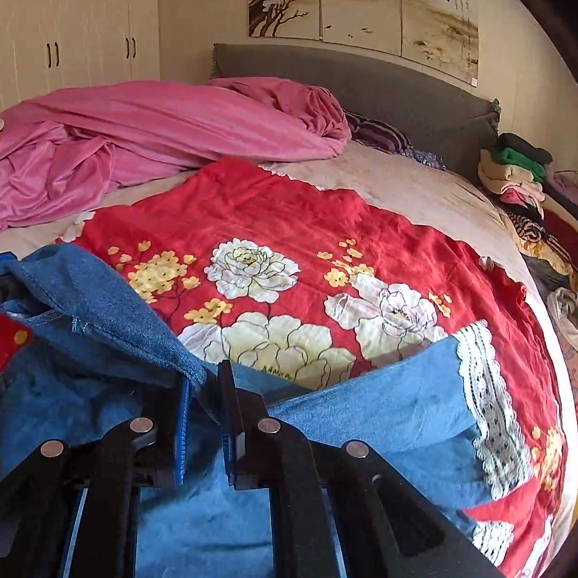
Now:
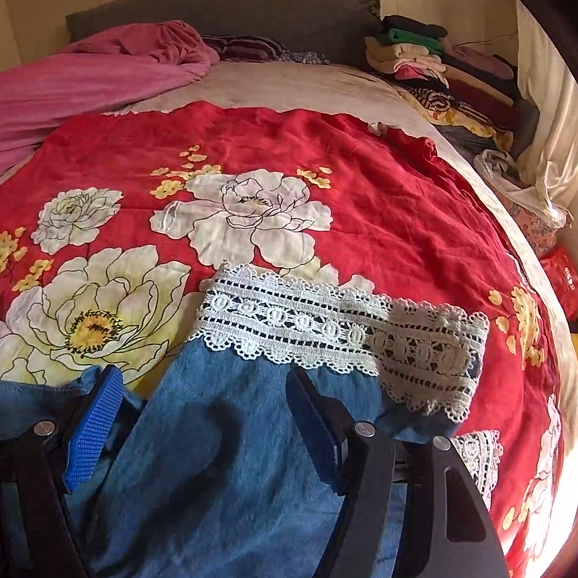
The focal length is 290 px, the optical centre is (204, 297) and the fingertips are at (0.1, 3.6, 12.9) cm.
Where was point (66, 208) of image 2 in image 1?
[243, 258]
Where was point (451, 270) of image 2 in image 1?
[514, 406]
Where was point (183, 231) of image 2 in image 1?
[350, 323]
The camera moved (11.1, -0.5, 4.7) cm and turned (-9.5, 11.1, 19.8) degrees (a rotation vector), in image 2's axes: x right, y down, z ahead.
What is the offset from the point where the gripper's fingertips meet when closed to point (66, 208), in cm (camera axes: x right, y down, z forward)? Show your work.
In image 1: (243, 258)
Lens distortion: too large to triangulate
Depth by eye ≈ 29.5 cm
Right of the camera ≈ -15.9 cm
Down from the camera ≈ -10.2 cm
From the fingertips = (right, down, depth) - fingertips = (-15.9, -10.2, 29.5) - (0.1, 3.6, 12.9) = (-16.0, -13.8, 16.6) cm
Between the fingers? no
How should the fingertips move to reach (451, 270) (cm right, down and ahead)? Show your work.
In image 1: (514, 406)
Lens distortion: too large to triangulate
Depth by eye ≈ 19.5 cm
Right of the camera ≈ 22.9 cm
Down from the camera ≈ -2.5 cm
From the fingertips = (right, down, depth) - fingertips = (22.9, -2.5, 19.5) - (0.1, 3.6, 12.9) = (22.8, -6.1, 6.6) cm
Between the fingers? no
